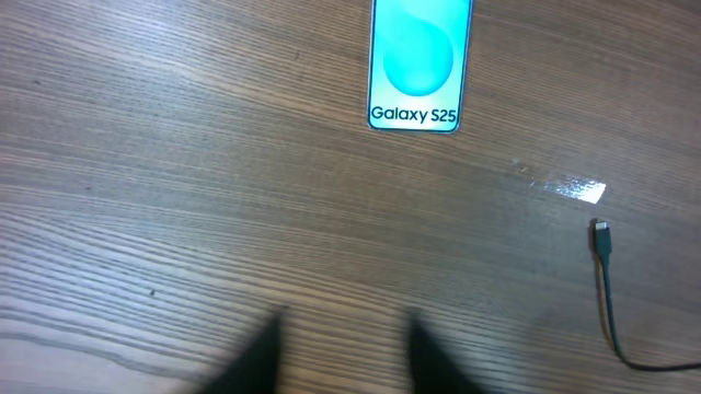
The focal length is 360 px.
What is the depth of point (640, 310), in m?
0.33
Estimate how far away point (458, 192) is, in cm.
28.8
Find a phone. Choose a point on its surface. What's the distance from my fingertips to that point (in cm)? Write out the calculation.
Where the fingertips would meet: at (347, 323), depth ~ 9.5 cm
Phone: at (420, 38), depth ~ 25.0 cm
Ahead = object depth - fingertip depth = 25.0 - 9.5 = 15.5 cm
Right of the fingertips ~ 5.0 cm
Down from the fingertips ~ -14.6 cm
Total distance = sqrt(ahead**2 + right**2 + down**2) = sqrt(15.5**2 + 5.0**2 + (-14.6)**2) = 21.9 cm
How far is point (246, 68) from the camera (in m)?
0.25
